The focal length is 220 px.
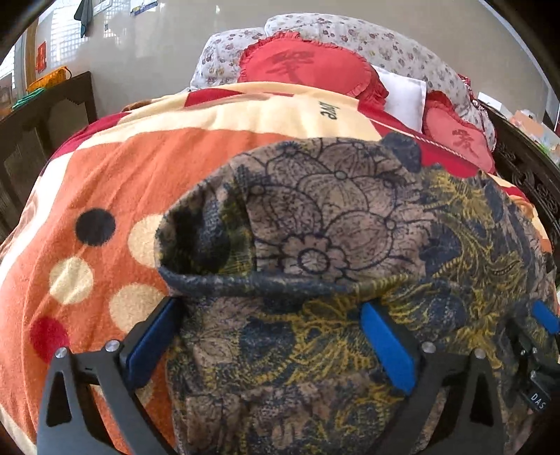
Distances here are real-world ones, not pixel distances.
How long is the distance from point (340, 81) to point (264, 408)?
22.69 inches

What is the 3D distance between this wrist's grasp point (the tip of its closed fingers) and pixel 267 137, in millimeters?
109

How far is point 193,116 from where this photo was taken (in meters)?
0.162

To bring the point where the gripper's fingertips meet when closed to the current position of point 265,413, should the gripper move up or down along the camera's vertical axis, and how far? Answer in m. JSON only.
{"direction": "down", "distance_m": 0.038}

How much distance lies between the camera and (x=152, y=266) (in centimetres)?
9.7

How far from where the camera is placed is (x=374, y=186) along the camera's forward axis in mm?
107

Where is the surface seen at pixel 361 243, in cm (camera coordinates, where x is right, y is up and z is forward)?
(4.4, -0.2, 9.7)

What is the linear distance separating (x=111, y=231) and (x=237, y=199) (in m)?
0.082

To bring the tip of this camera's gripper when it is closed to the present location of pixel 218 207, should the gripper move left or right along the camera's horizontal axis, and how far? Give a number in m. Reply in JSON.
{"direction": "left", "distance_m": 0.022}

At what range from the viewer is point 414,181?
0.112m

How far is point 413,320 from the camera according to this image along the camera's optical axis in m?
0.087

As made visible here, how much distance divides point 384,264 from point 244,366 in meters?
0.082

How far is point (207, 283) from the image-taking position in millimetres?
77

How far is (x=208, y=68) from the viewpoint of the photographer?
546 mm

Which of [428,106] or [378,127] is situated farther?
[428,106]

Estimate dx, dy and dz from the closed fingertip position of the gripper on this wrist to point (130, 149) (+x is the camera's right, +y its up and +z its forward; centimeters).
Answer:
(-11.3, 10.7, 0.4)

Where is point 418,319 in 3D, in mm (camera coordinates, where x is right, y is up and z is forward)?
(78, -42, 88)

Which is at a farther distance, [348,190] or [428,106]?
[428,106]

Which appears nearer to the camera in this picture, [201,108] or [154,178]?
[154,178]

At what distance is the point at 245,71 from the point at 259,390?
68.0 centimetres

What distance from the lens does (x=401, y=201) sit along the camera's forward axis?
0.347 ft

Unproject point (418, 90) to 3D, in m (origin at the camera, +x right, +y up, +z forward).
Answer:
(0.493, 0.497, 0.454)

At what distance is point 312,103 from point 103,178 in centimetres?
20.7

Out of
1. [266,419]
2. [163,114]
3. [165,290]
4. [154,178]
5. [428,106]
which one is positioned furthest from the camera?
[428,106]

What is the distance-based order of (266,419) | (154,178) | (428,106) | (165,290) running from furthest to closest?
(428,106)
(154,178)
(165,290)
(266,419)

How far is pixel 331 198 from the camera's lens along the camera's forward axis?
100 mm

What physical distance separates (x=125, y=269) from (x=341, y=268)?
0.357 ft
